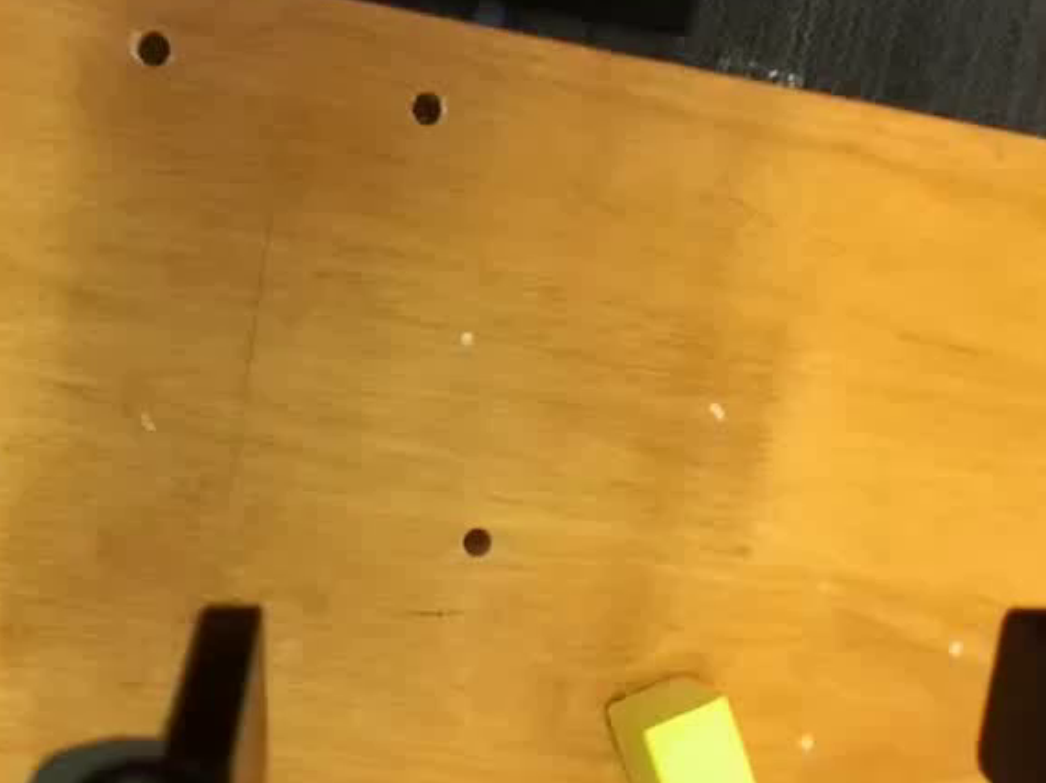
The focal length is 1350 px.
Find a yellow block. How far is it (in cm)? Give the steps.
Pixel: (687, 754)
Opposite edges: (625, 769), (737, 724)
Size in the image = √((737 − 625)² + (769 − 724)²) = 121 px
Actual size ≈ 3.9 cm
Distance = focal length × actual size ÷ size in the image = 1350 × 3.9 ÷ 121 = 43.5 cm
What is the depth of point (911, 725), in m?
0.459
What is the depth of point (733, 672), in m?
0.450
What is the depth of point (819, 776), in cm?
45.9
